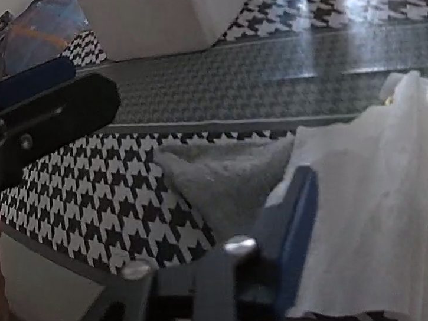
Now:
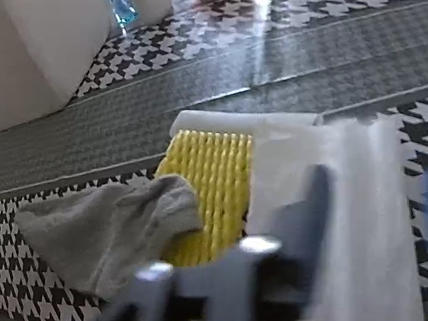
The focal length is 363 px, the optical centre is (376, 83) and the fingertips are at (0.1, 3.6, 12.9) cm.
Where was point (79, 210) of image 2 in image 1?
[260, 162]
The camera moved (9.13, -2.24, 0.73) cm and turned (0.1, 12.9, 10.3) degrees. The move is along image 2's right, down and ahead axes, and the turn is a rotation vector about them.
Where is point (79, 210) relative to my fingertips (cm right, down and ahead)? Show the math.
Same point in image 1: (260, 162)
Lens distortion: too large to triangulate
Depth ≈ 16.0 cm
Right of the camera ≈ -18.7 cm
Down from the camera ≈ 8.0 cm
Offset = (right, down, depth) − fingertips = (-18.7, 8.0, 16.0) − (0.1, 3.6, 12.9) = (-18.8, 4.4, 3.1) cm
If I closed now, would that point be between the fingertips? no
